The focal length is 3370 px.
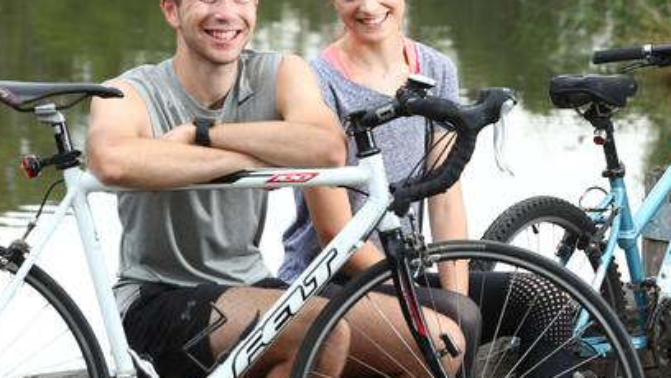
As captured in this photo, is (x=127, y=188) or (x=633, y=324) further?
(x=633, y=324)

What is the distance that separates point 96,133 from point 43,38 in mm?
16659

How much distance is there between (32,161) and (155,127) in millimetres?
517

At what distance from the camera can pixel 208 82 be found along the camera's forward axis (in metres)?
6.41

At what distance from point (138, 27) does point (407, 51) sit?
16524mm

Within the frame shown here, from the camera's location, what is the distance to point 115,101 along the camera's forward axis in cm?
620

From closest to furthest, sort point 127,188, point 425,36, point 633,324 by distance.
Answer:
point 127,188 → point 633,324 → point 425,36

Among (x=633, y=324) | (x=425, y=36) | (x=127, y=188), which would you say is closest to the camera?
(x=127, y=188)

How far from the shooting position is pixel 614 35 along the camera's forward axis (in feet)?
70.5

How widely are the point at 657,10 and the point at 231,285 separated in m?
13.7

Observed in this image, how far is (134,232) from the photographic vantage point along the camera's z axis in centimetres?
636

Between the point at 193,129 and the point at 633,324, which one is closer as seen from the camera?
the point at 193,129

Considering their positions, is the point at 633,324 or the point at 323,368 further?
the point at 633,324

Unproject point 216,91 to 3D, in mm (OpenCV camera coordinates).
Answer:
(-227, -187, 6418)

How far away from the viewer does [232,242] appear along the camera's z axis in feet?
20.9

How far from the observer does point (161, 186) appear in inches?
237

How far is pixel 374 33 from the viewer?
275 inches

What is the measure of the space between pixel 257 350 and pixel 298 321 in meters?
0.19

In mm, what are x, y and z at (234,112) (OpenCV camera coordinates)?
(-193, -146, 6413)

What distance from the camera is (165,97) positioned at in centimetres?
635

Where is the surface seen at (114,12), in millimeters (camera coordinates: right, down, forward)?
(-1652, -1320, 25128)

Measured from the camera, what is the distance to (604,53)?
7.43 m

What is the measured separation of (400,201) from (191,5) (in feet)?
2.05
